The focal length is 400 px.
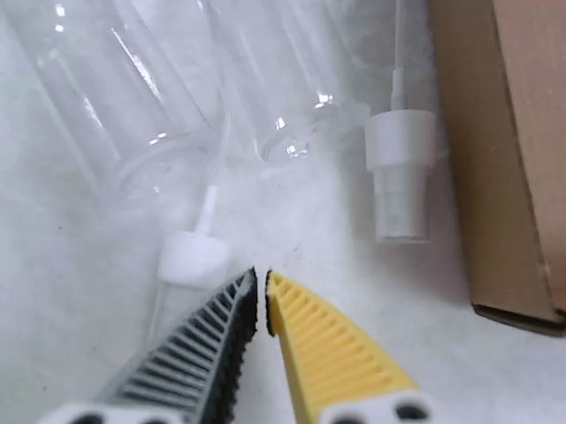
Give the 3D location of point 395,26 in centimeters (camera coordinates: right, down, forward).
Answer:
(5.4, -8.9, 19.1)

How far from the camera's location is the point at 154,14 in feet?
0.630

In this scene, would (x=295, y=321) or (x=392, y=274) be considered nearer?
(x=295, y=321)

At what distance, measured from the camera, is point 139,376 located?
0.083 meters

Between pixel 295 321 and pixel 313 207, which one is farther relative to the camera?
pixel 313 207

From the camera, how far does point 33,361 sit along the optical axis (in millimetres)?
172

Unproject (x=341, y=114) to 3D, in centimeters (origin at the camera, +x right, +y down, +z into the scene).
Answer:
(2.8, -4.6, 18.6)

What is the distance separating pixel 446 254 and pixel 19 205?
0.193 metres

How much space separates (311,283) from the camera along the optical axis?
178 mm

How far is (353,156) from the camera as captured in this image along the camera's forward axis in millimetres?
183

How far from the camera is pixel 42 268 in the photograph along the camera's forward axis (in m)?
0.180

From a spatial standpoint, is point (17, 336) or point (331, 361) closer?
point (331, 361)

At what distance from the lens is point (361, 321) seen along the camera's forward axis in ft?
0.577

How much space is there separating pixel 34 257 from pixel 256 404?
0.118m

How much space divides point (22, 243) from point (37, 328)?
3.8 centimetres

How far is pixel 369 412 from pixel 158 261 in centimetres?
13.2

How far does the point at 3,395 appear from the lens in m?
0.170

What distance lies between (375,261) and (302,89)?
0.086 metres

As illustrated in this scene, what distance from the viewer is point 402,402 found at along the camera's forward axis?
0.072 m

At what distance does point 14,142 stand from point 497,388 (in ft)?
0.794

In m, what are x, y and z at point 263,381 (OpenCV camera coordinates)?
(-0.008, 0.074, 0.176)
